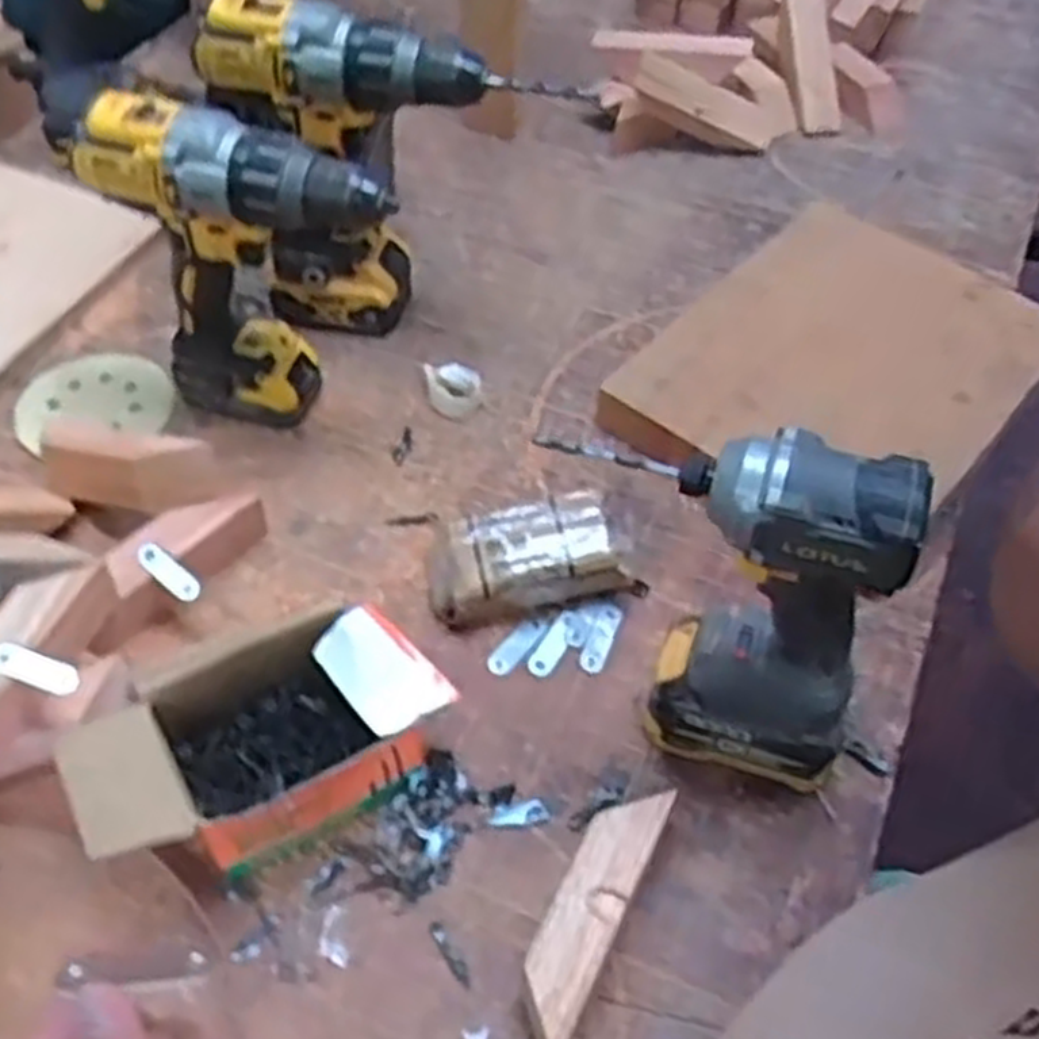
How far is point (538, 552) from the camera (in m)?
0.718
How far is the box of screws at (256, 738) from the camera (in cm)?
63.7
